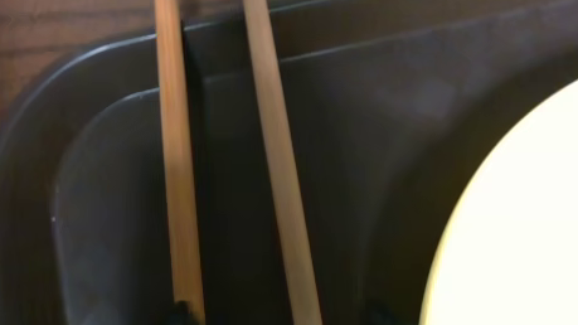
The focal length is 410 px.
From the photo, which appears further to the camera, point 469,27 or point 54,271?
point 469,27

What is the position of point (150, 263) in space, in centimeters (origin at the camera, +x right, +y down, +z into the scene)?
(-4.2, 3.1, 12.1)

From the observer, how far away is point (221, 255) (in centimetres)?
12.2

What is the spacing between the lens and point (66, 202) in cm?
12.4

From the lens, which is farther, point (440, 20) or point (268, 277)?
point (440, 20)

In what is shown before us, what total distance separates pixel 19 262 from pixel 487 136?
0.481 feet

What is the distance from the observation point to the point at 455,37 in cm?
14.1

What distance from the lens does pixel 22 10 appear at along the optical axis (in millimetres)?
140

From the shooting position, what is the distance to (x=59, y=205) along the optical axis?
4.86 inches

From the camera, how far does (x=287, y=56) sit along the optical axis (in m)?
0.138

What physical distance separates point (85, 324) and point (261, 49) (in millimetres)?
95

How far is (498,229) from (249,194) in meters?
0.073

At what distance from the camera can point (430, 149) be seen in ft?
0.432

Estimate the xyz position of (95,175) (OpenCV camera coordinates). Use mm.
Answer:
(-61, 4, 126)

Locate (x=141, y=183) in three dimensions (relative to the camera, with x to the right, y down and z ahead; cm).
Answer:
(-4.6, 0.7, 12.7)

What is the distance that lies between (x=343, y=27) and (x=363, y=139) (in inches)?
1.54

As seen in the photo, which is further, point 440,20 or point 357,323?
point 440,20

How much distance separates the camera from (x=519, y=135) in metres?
0.119

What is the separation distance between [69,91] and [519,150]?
0.136 metres

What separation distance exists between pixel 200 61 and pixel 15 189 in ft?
0.226

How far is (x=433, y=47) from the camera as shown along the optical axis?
140 mm
